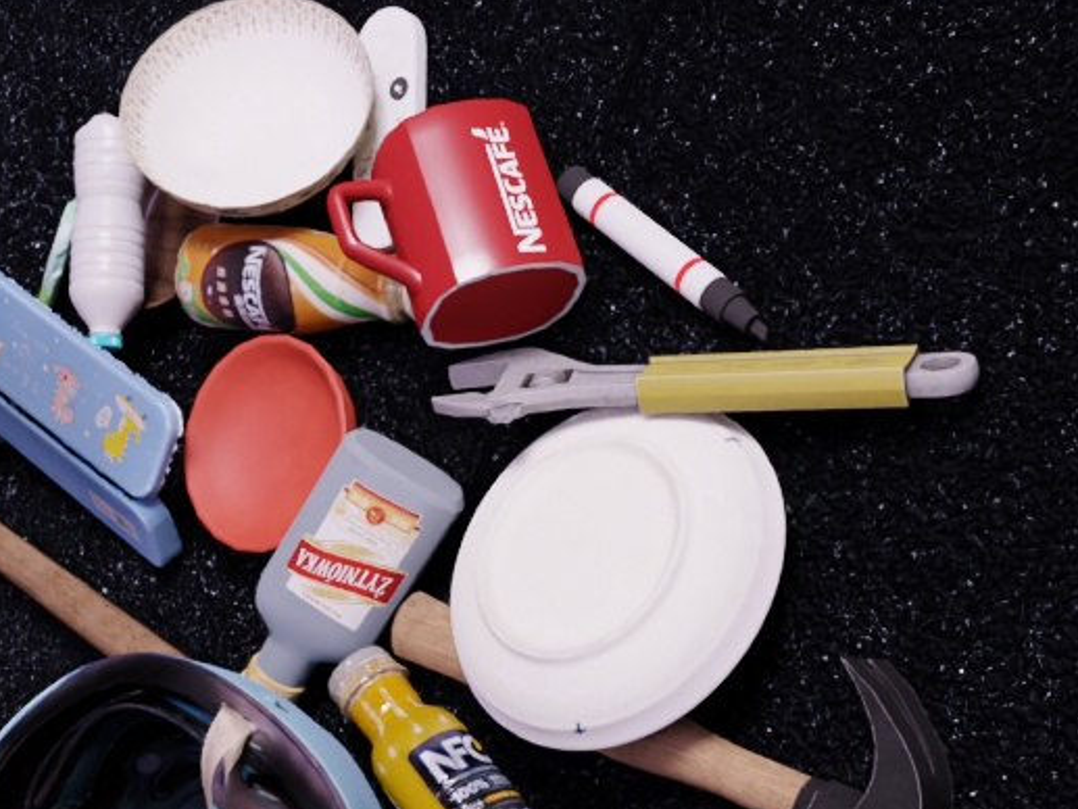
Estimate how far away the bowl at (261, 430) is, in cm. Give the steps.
Opposite edges: (314, 348), (201, 522)
Physical span across the view ≈ 11.7 cm
Span in the image = √((314 − 201)² + (522 − 348)²) = 207 px
Focal length ≈ 1910 px
Depth = focal length × physical span ÷ span in the image = 1910 × 11.7 ÷ 207 = 108.0 cm
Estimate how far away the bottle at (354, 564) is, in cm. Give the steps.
Opposite edges: (414, 453), (267, 688)
Physical span across the view ≈ 14.8 cm
Span in the image = √((414 − 267)² + (688 − 453)²) = 277 px
Depth = focal length × physical span ÷ span in the image = 1910 × 14.8 ÷ 277 = 102.1 cm
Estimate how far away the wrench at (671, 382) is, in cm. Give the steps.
Opposite edges: (430, 399), (977, 379)
Physical span across the view ≈ 25.8 cm
Span in the image = √((977 − 430)² + (399 − 379)²) = 547 px
Depth = focal length × physical span ÷ span in the image = 1910 × 25.8 ÷ 547 = 90.1 cm
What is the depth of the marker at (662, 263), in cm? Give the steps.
Opposite edges: (561, 176), (768, 335)
Physical span across the view ≈ 12.8 cm
Span in the image = √((768 − 561)² + (335 − 176)²) = 261 px
Depth = focal length × physical span ÷ span in the image = 1910 × 12.8 ÷ 261 = 93.7 cm
